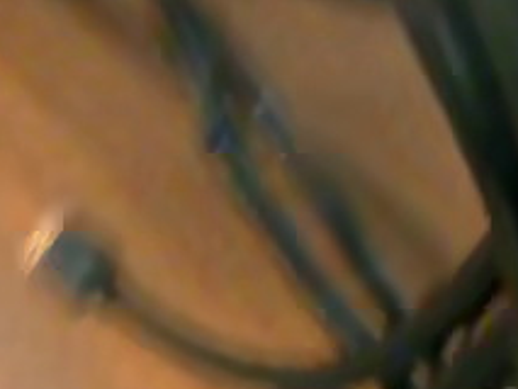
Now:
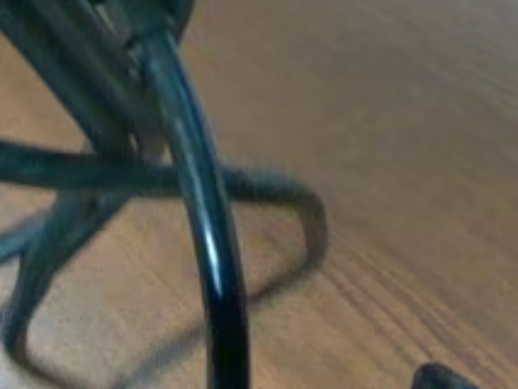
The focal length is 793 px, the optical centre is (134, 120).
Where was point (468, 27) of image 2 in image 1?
[388, 65]
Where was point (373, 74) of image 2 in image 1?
[296, 98]
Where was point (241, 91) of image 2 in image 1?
[170, 99]
